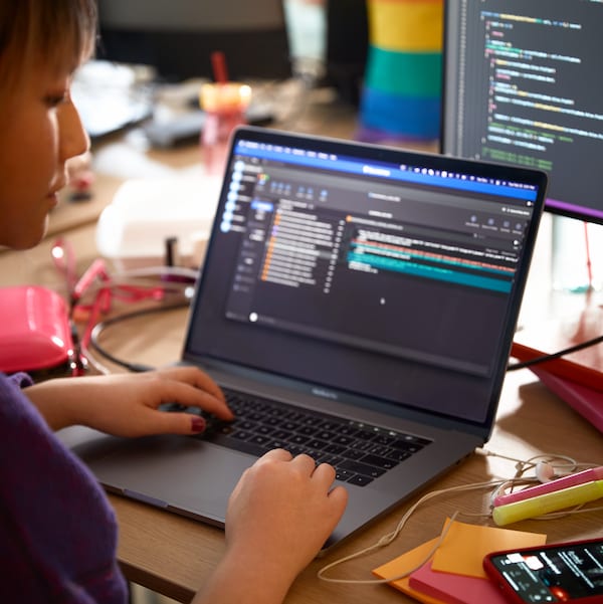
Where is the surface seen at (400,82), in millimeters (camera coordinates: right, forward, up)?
(196, 1888, 433)

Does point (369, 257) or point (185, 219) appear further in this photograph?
point (185, 219)

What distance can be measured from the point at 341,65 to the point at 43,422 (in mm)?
1756

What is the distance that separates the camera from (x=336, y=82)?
92.8 inches

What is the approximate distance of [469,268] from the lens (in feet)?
3.22

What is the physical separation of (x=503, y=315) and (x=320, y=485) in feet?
0.90

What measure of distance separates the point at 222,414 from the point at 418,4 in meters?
1.10

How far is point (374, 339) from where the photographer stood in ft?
3.36

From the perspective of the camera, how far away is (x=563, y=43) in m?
1.04

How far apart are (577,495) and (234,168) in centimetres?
54

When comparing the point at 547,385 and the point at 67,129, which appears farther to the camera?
the point at 547,385

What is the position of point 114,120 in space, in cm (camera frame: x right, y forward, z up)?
(-42, 213, 41)

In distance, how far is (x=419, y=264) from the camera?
1.01m

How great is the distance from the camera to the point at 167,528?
84 cm

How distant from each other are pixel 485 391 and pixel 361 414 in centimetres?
13

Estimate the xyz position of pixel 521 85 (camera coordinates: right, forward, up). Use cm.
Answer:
(25, 110, 25)

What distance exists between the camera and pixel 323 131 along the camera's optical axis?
213cm

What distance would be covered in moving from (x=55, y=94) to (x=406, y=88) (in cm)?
119

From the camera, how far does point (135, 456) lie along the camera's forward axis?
3.09ft

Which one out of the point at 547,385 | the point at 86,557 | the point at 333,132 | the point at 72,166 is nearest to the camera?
the point at 86,557

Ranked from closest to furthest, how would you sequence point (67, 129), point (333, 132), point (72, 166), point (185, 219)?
point (67, 129)
point (185, 219)
point (72, 166)
point (333, 132)

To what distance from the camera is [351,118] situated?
2254 mm

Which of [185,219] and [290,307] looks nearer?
[290,307]
